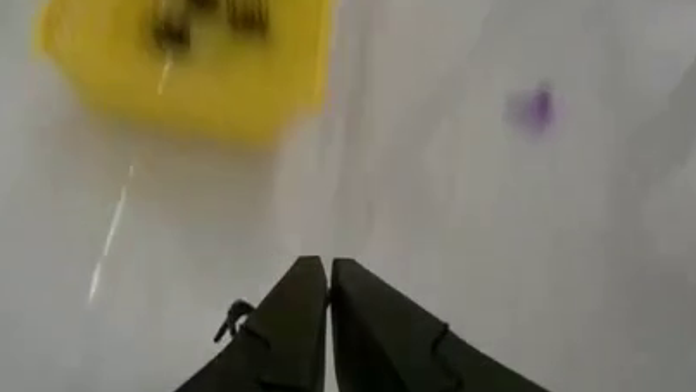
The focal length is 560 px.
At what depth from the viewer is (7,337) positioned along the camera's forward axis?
0.199m

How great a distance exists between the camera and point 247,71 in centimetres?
27.6

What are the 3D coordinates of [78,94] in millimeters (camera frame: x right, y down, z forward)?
(-124, -47, 242)

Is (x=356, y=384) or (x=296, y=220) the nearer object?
(x=356, y=384)

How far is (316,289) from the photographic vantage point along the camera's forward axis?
3.55 inches

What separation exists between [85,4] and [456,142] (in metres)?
0.193

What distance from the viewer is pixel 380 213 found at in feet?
0.888

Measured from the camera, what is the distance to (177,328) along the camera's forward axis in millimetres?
220

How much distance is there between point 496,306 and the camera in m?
0.269

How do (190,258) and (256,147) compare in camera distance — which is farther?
(256,147)

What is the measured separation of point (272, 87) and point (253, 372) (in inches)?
8.93

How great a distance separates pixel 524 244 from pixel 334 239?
97 millimetres

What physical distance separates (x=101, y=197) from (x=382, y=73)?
0.525 feet

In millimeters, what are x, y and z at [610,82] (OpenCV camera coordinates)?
(155, -69, 354)

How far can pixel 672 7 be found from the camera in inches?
15.85

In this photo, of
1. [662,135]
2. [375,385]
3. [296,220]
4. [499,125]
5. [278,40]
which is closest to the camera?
[375,385]

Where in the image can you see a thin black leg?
(230,322)

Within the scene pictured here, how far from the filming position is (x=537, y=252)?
28.8 cm
